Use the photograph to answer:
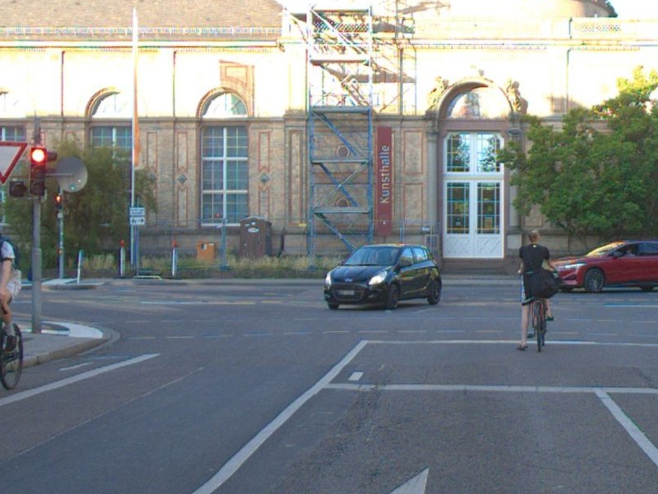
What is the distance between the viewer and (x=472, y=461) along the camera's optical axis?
9.32 metres

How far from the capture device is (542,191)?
52.0 m

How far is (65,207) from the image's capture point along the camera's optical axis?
5667 cm

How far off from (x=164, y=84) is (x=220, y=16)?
418cm

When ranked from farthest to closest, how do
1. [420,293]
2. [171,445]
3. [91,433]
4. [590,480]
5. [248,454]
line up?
[420,293] > [91,433] > [171,445] > [248,454] > [590,480]

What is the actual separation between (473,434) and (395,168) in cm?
4658

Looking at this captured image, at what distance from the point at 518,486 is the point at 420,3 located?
52065 millimetres

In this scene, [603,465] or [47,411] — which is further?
[47,411]

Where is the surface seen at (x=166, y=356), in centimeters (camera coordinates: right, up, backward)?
(-235, -153, -1974)

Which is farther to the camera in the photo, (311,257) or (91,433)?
(311,257)

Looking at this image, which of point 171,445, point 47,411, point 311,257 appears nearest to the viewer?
point 171,445

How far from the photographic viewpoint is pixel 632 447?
32.6 ft

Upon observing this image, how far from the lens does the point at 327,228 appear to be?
188 ft

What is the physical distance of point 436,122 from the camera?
56.4 meters

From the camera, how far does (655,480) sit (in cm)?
849

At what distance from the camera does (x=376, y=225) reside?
5716 centimetres

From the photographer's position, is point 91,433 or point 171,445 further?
point 91,433

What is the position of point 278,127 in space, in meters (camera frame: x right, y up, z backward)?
(-2.17, 4.99, -58.38)

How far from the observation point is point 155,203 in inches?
2193

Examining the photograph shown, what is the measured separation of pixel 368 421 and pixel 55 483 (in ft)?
11.0

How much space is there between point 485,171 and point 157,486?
1930 inches

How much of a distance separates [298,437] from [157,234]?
4919 cm

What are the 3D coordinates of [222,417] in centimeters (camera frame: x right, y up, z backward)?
(-96, -148, -1220)
